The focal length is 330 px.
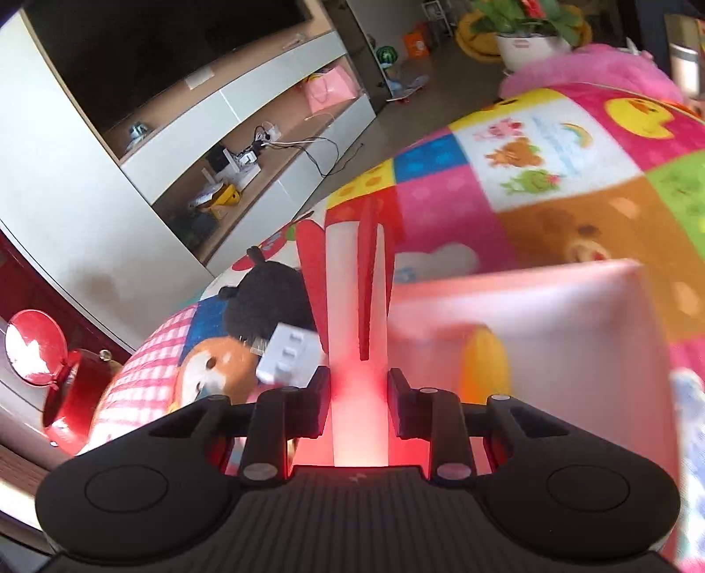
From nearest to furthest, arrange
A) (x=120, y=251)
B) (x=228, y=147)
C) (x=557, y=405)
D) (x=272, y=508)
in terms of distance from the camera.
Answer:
(x=272, y=508)
(x=557, y=405)
(x=120, y=251)
(x=228, y=147)

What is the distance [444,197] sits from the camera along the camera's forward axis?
347 mm

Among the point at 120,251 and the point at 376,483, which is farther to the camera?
the point at 120,251

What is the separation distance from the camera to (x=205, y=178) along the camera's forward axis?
4.650ft

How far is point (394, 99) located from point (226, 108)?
1451mm

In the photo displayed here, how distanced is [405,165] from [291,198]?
1.212m

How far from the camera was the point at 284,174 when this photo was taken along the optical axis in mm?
1465

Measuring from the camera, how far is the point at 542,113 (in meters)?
0.349

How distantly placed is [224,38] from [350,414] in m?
1.790

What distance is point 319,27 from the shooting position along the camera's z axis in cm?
160.2

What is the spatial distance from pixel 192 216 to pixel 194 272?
279 mm

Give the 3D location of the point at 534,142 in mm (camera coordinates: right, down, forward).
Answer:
(220, -193, 332)

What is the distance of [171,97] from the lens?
1.075m

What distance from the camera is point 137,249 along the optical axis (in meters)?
0.946

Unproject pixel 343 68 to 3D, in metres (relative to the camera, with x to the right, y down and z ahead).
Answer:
(-0.092, -1.500, 1.771)

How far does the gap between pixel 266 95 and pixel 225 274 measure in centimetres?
133.3

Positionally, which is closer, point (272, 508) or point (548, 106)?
point (272, 508)

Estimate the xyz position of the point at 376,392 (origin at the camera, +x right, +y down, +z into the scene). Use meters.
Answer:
(0.008, 0.037, 0.124)

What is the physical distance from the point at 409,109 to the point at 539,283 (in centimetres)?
222.8

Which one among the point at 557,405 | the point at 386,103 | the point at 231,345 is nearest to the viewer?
the point at 557,405

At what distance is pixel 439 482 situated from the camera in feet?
0.178

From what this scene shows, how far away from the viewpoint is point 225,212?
132.1cm
